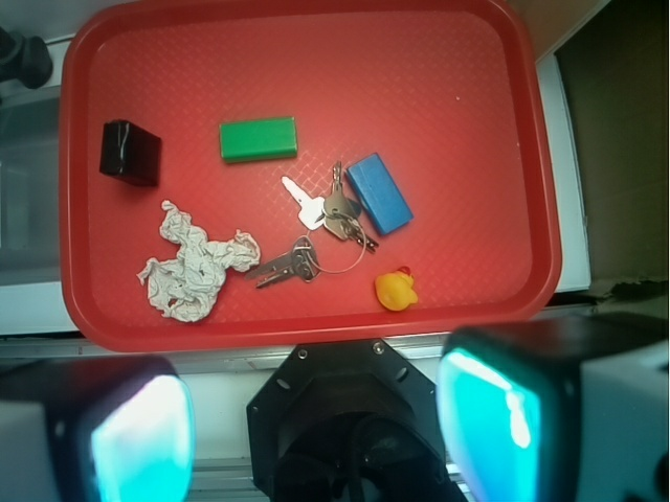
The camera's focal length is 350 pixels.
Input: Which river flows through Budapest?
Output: The Danube
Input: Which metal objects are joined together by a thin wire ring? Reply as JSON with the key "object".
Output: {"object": "keys"}
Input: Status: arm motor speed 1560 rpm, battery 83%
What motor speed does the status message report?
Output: The reported motor speed is 1560 rpm.
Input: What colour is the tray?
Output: The tray is red.
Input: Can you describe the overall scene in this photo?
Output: A red tray seen from above holds several small objects, including blocks, a bunch of keys, a crumpled whitish item and a small yellow toy. Parts of a dark gripper, with glowing cyan areas on its fingers, show along the bottom edge.
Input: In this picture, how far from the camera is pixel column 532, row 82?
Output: 296 mm
